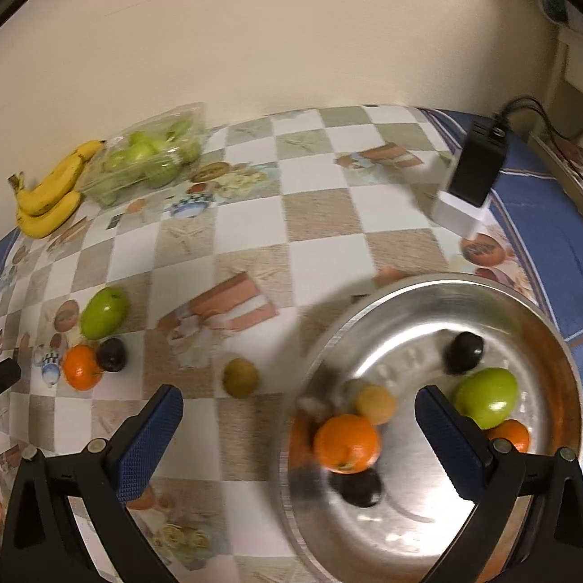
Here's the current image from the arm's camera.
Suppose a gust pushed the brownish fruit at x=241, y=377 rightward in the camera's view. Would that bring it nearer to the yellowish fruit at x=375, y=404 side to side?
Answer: yes
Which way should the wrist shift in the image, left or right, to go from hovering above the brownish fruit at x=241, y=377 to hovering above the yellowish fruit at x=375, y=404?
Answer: right
